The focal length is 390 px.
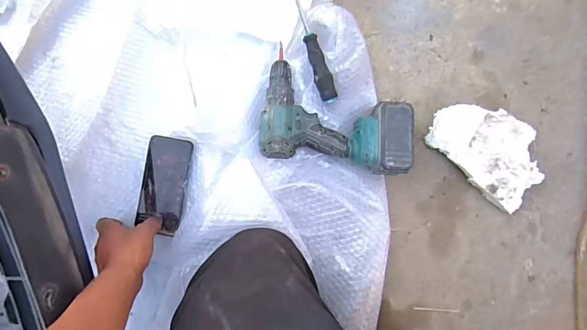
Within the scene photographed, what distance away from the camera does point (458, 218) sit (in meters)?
0.71

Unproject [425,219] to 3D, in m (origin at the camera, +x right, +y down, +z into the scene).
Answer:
(0.221, 0.091, 0.705)

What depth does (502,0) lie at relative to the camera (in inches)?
29.39

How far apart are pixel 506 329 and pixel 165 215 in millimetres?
593

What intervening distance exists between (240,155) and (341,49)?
0.797 feet

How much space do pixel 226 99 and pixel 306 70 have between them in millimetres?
146

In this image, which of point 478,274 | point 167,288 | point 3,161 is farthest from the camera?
point 478,274

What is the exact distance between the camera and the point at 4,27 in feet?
2.05

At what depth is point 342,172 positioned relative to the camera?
66.5 centimetres

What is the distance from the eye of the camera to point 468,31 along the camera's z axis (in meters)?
0.73

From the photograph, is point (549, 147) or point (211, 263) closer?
point (211, 263)

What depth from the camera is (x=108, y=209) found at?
2.128 feet

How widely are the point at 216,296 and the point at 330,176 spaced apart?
0.895ft

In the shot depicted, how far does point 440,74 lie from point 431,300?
0.39m

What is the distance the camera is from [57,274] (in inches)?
17.29

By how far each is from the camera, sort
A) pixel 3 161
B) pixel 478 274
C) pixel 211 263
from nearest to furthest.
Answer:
pixel 3 161 → pixel 211 263 → pixel 478 274

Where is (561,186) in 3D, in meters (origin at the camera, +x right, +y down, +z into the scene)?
(0.452, 0.035, 0.725)

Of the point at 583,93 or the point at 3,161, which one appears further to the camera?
the point at 583,93

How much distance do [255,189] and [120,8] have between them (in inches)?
15.82

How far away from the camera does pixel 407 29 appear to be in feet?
2.37

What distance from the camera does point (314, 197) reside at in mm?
666

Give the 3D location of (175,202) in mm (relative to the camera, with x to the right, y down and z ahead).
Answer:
(-201, 63, 648)
